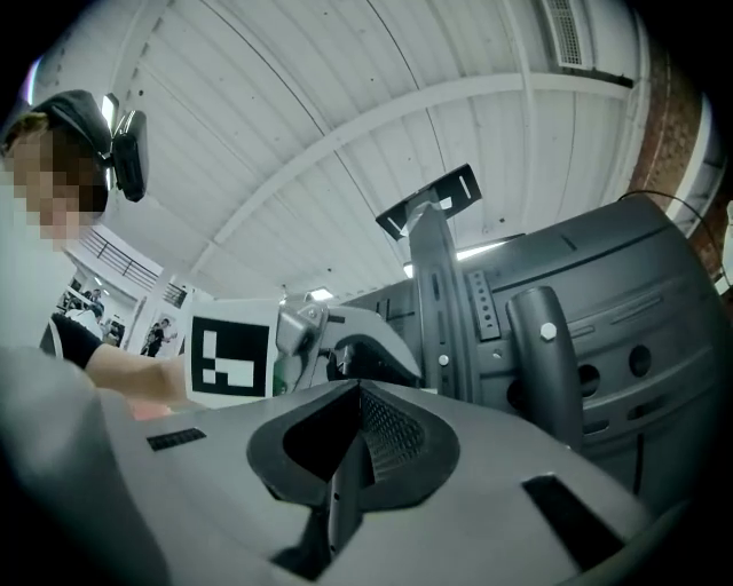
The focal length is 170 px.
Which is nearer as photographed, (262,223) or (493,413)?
(493,413)

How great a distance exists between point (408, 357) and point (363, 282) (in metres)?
2.528

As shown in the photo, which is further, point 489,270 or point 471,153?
point 471,153

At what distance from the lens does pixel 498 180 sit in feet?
3.670

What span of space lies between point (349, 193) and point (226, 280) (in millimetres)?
2823

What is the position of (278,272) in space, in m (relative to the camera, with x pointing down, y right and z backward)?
(-0.329, -1.300, -2.524)

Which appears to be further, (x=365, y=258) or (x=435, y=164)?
(x=365, y=258)

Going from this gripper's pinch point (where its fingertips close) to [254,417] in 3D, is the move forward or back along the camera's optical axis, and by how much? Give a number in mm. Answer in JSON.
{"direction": "back", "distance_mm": 50}

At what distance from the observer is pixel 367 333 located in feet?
0.490

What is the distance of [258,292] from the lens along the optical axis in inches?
121.56

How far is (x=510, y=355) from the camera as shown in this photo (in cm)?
14.9

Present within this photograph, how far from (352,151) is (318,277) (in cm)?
180.6

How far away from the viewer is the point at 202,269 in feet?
8.040

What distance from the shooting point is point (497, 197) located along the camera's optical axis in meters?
1.261

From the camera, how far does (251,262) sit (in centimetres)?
230.1

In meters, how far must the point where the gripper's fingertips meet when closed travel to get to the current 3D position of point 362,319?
0.056

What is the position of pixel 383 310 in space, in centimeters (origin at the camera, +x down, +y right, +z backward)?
(3.9, 4.7, -41.3)

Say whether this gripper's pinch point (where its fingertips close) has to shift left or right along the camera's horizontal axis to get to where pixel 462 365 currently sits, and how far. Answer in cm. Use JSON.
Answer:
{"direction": "right", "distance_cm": 11.8}

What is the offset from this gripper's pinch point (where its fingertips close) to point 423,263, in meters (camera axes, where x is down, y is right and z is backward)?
(-0.102, 0.103, -0.165)

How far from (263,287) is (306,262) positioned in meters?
1.235

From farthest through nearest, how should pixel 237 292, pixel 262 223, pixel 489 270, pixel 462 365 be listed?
pixel 237 292, pixel 262 223, pixel 489 270, pixel 462 365

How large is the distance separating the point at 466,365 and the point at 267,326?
199mm

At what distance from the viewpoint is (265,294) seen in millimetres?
3149

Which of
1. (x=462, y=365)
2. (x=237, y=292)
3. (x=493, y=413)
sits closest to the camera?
(x=493, y=413)

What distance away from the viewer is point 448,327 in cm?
20.3

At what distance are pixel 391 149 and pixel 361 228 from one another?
83.3 centimetres

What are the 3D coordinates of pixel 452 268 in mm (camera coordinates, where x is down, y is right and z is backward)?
(-37, 128, -232)
